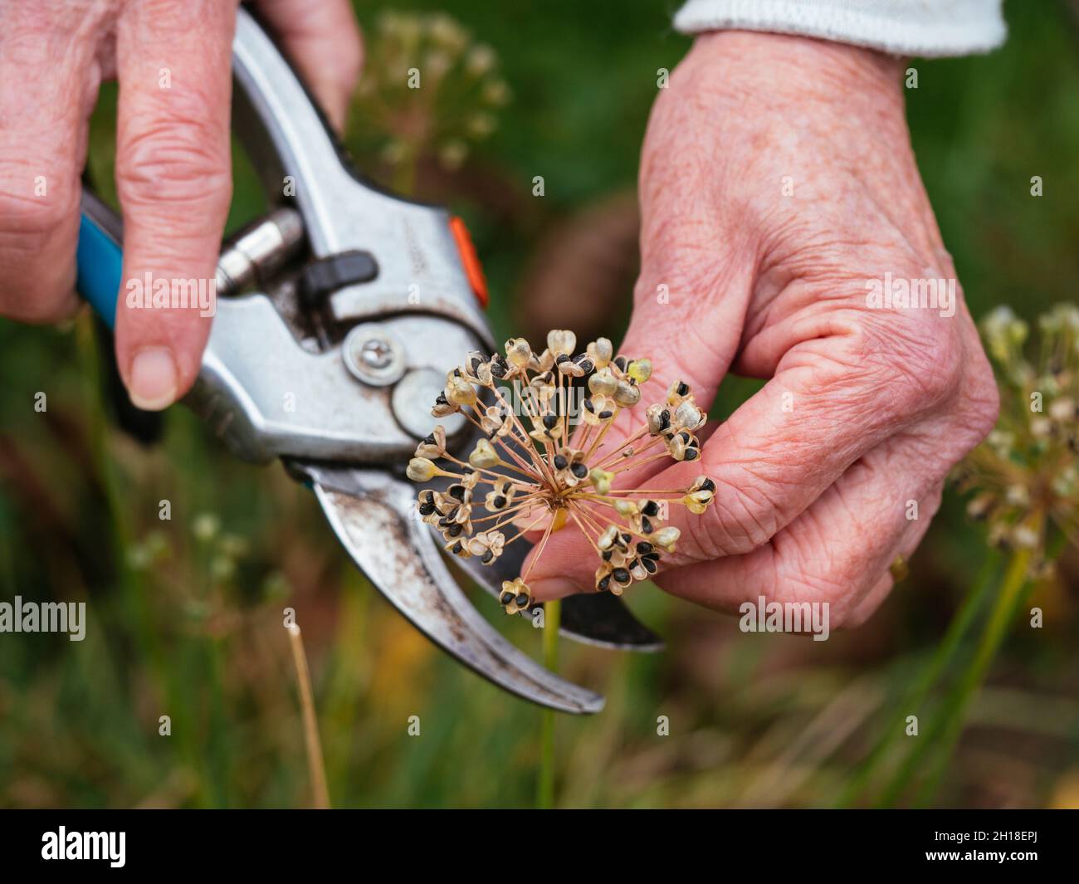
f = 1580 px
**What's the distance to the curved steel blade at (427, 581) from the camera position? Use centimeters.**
That's 28.1 cm.

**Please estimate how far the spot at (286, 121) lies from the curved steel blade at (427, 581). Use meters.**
Best guess: 0.096 m.

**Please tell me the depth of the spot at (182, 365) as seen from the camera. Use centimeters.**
The depth is 27.8 cm.

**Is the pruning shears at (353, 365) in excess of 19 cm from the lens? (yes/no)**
yes

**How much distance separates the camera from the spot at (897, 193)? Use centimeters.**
About 28.6 cm.

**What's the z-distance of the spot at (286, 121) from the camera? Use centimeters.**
31.0 cm from the camera.

